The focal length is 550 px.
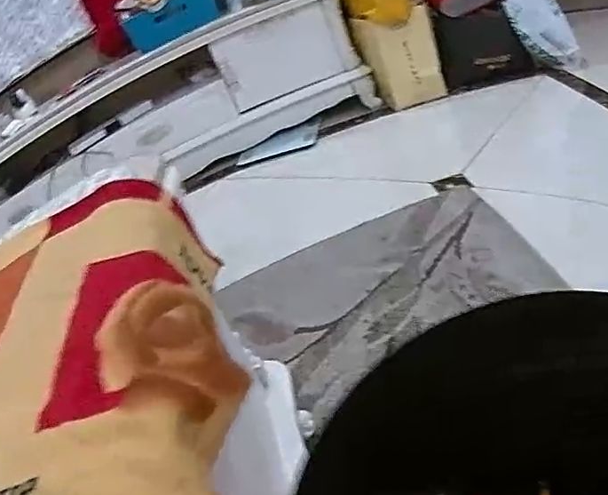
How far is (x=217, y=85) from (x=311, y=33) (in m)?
0.326

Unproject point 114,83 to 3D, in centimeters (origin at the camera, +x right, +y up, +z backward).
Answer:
(-59.0, 55.1, -161.8)

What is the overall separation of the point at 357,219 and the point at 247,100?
697 mm

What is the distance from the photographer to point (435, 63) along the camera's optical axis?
1.676m

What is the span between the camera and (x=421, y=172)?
1.339m

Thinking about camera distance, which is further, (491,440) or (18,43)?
(18,43)

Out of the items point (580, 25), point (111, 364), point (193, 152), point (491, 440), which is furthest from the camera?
point (580, 25)

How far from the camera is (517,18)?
162.2 centimetres

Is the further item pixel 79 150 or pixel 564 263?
pixel 79 150

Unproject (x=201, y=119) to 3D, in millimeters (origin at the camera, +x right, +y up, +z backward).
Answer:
(-331, 426, -1729)

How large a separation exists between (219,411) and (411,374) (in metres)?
0.098

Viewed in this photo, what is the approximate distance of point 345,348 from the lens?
3.017 ft

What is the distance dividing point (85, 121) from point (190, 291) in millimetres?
1721

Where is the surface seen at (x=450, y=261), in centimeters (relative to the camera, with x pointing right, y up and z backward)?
(27.2, -2.1, -101.0)

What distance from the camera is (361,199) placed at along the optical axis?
51.81 inches

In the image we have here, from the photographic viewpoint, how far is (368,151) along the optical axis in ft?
5.030

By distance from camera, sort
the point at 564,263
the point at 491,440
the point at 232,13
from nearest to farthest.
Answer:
the point at 491,440, the point at 564,263, the point at 232,13

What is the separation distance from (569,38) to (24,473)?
6.337 feet

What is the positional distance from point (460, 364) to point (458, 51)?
65.70 inches

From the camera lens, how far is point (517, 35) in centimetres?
165.3

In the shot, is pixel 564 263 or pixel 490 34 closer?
pixel 564 263

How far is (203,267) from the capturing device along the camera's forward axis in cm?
44.1

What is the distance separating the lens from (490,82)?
172.5 centimetres
